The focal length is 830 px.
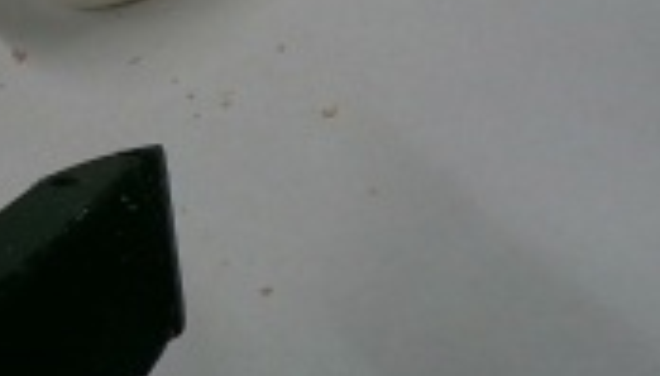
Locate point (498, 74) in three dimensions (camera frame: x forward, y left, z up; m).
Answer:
(0.136, -0.028, 0.019)

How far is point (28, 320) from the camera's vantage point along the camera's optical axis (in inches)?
2.90

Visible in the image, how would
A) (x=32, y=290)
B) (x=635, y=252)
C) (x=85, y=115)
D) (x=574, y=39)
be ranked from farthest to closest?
(x=85, y=115) → (x=574, y=39) → (x=635, y=252) → (x=32, y=290)

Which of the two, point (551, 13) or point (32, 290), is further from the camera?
point (551, 13)

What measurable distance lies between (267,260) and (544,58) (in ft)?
0.18

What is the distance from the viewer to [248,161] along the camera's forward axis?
5.71 inches

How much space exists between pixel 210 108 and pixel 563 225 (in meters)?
0.07

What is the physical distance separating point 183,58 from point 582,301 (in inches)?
3.47

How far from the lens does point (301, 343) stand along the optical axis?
126mm

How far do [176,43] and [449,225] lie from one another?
0.07 metres

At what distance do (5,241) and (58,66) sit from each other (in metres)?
0.10

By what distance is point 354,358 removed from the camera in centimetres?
12.2

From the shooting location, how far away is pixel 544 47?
13.5 centimetres

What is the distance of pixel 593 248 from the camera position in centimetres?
11.6

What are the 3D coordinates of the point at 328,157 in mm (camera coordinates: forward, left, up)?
(140, 0, 5)

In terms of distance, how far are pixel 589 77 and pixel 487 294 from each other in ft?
0.13

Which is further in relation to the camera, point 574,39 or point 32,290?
point 574,39

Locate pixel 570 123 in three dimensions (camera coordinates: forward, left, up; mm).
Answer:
(127, -38, 10)

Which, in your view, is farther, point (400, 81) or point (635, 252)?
point (400, 81)

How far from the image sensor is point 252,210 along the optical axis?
140 millimetres

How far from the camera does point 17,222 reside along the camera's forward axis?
8.0 cm

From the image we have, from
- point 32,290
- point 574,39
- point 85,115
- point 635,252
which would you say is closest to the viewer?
point 32,290

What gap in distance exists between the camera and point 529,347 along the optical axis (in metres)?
0.11
